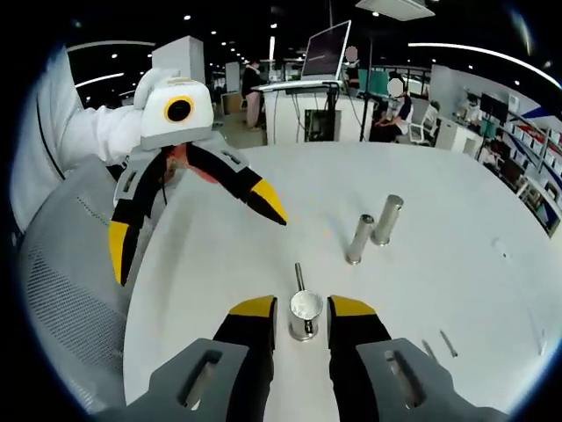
[INFO] the point at (196,300) depth from viewpoint: 0.161 metres
[INFO] the tall pin @ (386,221) z distance from camera: 0.192 metres
[INFO] deeper object, the point at (346,178) vs the shorter pin @ (360,240): the point at (346,178)
[INFO] dist the point at (273,165) to the tall pin @ (386,221): 0.264 metres
[INFO] the point at (366,102) distance from viewpoint: 1.404 metres
[INFO] the point at (270,170) depth from viewpoint: 0.364 metres
[INFO] the point at (213,66) z distance from camera: 3.184 metres
[INFO] the point at (405,133) distance to camera: 1.761 metres
